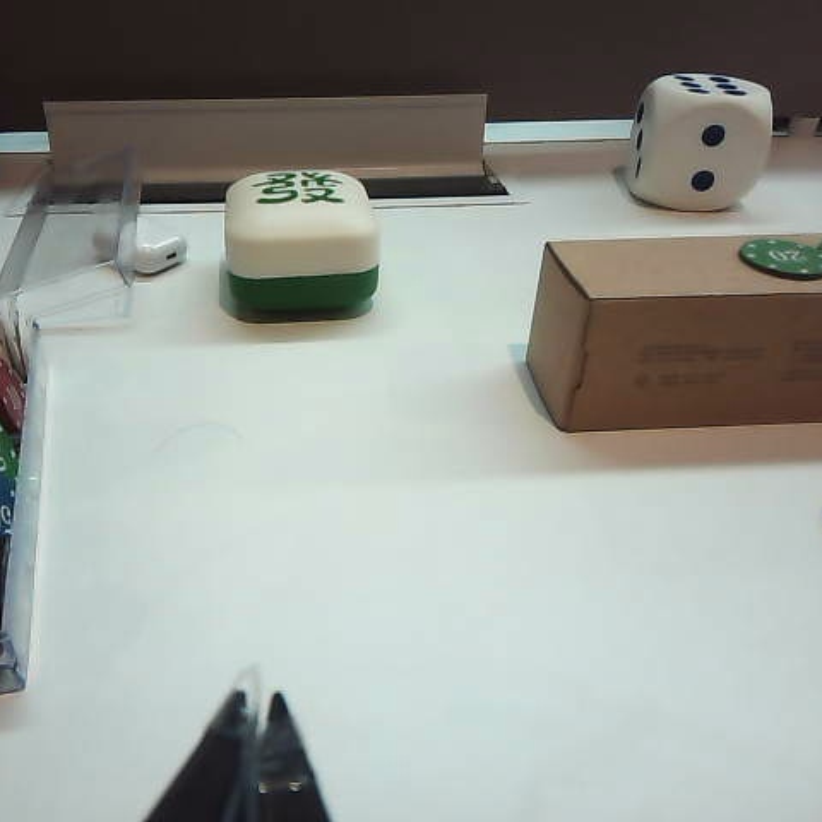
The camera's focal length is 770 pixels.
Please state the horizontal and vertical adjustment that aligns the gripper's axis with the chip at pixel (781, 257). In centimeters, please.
Right 20.9 cm; down 2.9 cm
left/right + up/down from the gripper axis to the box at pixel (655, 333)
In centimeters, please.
Right 14.6 cm; down 5.2 cm
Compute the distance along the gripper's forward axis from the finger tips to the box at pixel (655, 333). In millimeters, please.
245 mm
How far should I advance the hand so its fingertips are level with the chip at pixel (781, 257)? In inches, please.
10.9 in
